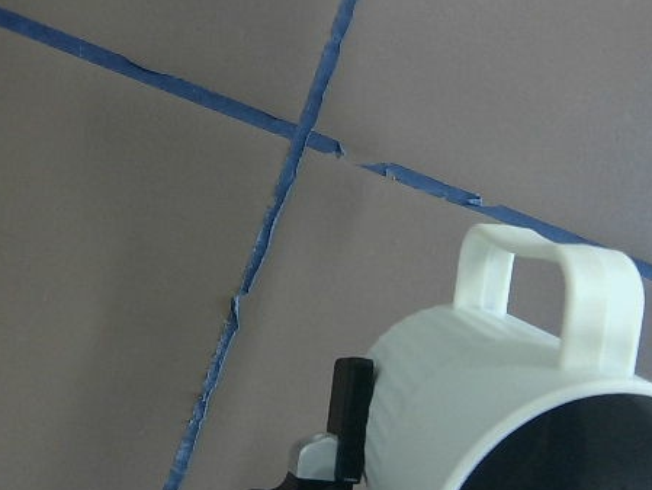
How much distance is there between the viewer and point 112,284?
1.296 feet

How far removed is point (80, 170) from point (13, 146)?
0.124 ft

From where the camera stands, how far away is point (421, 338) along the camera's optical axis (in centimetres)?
21.0

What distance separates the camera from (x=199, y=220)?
0.402 m

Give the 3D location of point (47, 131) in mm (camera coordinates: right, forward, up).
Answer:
(-157, 378, 64)

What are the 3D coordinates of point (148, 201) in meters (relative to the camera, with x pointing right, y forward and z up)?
(-0.104, 0.394, 0.026)

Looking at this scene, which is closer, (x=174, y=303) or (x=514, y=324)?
(x=514, y=324)

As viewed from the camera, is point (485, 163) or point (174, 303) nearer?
point (174, 303)

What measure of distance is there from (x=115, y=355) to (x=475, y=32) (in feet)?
0.972

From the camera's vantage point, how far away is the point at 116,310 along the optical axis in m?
0.397

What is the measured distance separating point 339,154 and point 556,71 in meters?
0.153

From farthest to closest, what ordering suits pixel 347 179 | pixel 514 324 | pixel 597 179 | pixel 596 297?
pixel 597 179
pixel 347 179
pixel 514 324
pixel 596 297

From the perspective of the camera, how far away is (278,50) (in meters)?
0.401

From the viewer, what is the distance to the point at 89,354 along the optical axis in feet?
1.301

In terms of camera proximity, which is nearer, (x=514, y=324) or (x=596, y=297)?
(x=596, y=297)

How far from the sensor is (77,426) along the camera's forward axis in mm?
400

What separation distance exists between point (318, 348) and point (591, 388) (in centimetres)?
28.2

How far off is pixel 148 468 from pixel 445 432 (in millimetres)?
298

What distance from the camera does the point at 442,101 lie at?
42.6 centimetres

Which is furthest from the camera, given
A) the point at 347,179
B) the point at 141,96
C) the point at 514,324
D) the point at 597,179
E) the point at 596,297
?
the point at 597,179

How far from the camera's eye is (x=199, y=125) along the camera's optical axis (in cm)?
39.6

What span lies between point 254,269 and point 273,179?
0.056 metres

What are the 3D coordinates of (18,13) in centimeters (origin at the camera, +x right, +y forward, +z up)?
(-16.9, 36.8, 12.7)
